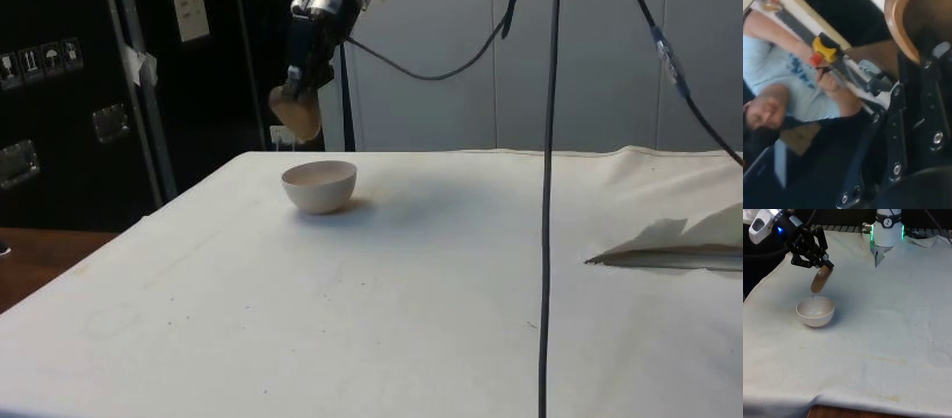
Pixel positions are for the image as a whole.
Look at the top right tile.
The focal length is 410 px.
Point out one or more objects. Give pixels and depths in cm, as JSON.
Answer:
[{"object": "person", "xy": [783, 84], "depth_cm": 193.8}]

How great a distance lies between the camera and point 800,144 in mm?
3519

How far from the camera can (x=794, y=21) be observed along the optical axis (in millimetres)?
1477

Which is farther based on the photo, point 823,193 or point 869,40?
point 823,193

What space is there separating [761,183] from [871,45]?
3.334m

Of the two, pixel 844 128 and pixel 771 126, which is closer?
pixel 771 126

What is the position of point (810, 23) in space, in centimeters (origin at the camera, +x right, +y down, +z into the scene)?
(-12.3, -27.2, 138.4)

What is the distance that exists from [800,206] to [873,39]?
7.089 feet

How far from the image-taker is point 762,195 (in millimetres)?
3915

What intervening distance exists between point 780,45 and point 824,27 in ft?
1.474

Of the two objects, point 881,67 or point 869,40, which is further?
point 869,40

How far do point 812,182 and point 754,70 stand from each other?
161.9 centimetres

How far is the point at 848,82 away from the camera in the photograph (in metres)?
1.760

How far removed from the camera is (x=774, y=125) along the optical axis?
1838 mm

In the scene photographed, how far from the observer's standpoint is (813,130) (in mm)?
3560

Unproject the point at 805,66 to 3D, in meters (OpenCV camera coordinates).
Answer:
(-0.196, -0.181, 1.946)

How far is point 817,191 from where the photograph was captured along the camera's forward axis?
3154 millimetres

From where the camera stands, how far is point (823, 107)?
6.537 feet
